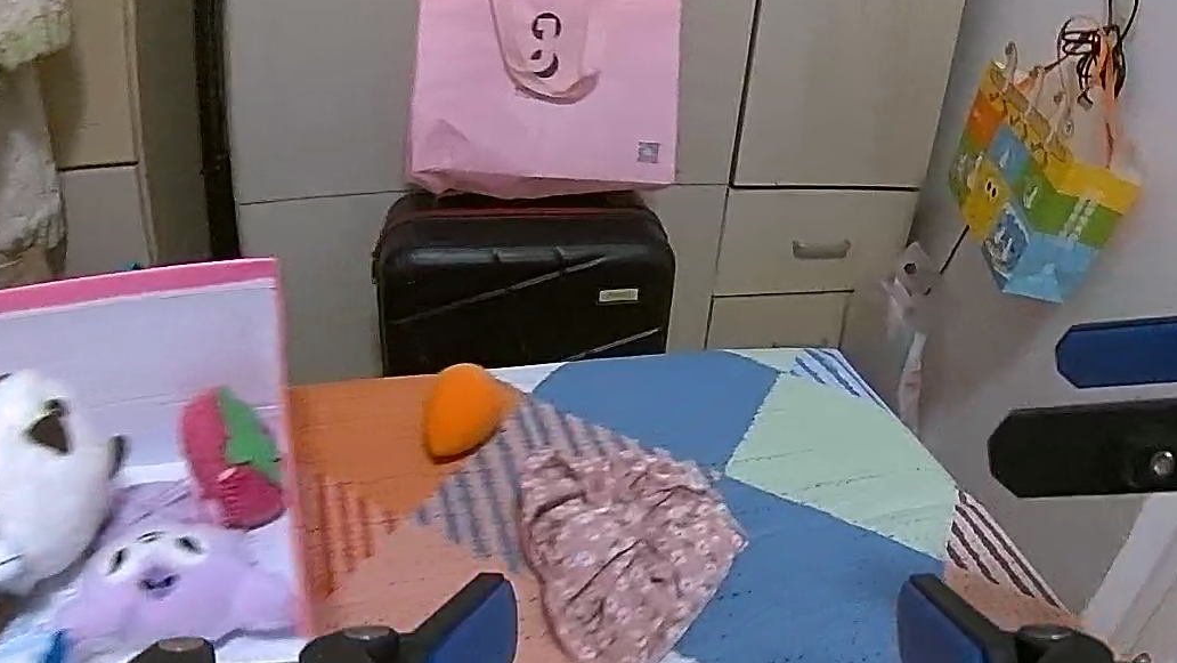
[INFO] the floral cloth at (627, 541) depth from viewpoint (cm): 33.4
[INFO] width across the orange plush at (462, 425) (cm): 5.1
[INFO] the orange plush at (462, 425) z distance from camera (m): 0.411
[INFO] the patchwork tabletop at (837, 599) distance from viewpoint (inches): 14.7
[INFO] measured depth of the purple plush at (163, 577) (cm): 27.0
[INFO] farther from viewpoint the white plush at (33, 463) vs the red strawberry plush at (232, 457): red strawberry plush
